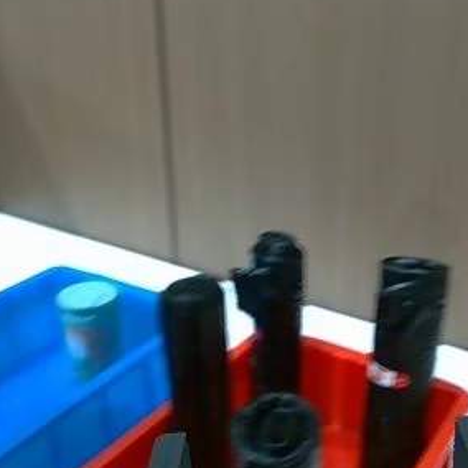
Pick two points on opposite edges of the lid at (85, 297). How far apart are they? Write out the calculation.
Actual span ≈ 4.8 cm
Endpoints: (56, 302), (117, 293)
Apparent span = √((117 − 56)² + (302 − 293)²) = 62 px
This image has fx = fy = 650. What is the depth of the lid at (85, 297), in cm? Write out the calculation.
Distance from the camera = focal length × actual span / apparent span = 650 × 4.8 / 62 = 50.3 cm
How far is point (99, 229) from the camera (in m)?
0.825
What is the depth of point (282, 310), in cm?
45.8
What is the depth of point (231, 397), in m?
0.406
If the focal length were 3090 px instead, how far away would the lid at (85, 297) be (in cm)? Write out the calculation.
Distance from the camera = focal length × actual span / apparent span = 3090 × 4.8 / 62 = 239.2 cm
